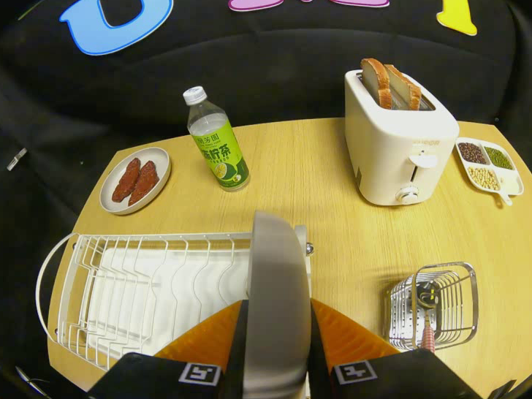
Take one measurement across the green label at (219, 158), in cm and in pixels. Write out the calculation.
Actual span ≈ 5.3 cm
Edges: (207, 163), (240, 150)
Span in pixels = √((240 − 207)² + (163 − 150)²) = 35 px
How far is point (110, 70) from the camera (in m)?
0.370
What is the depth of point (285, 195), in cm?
38.5
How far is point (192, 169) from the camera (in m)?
0.457
